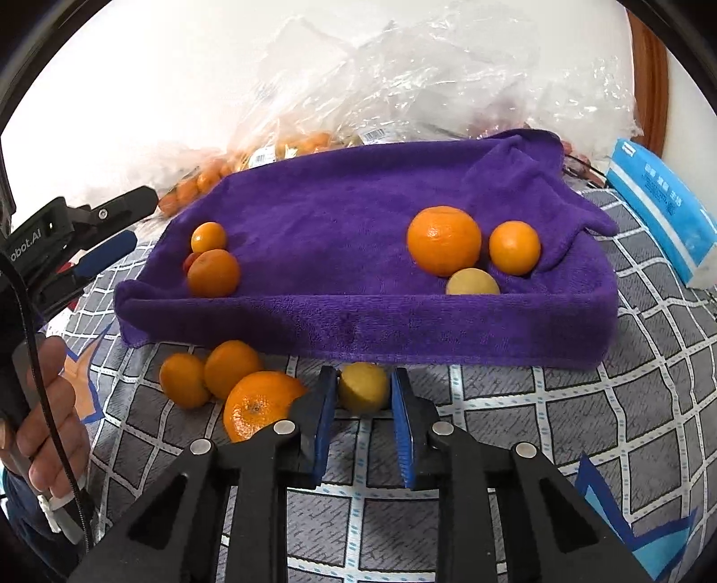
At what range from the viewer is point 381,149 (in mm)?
244

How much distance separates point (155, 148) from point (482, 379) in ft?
1.52

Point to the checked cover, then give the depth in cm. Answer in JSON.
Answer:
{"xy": [560, 403], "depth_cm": 10.0}

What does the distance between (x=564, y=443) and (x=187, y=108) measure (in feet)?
2.07

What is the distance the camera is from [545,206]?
0.15 meters

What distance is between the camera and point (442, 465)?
6.6 cm

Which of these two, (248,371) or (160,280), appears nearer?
(248,371)

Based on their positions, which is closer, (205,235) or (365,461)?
(365,461)

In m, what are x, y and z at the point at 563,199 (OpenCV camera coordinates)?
(0.139, -0.074, 0.145)

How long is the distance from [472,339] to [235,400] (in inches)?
4.14

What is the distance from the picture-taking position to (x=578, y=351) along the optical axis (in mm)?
101

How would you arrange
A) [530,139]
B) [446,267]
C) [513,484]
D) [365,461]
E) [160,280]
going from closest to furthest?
1. [513,484]
2. [365,461]
3. [446,267]
4. [160,280]
5. [530,139]

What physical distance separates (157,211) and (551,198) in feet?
1.60

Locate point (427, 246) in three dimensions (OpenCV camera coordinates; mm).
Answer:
(34, -32, 143)

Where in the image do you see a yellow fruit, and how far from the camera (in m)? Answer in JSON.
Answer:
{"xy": [363, 390], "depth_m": 0.105}

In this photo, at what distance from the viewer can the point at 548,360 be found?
109mm

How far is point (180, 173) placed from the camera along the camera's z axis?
1.025 feet

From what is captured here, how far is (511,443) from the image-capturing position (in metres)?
0.10

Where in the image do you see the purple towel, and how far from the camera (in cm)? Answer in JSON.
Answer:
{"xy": [349, 215], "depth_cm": 22.2}

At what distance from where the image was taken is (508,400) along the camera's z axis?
0.11 metres
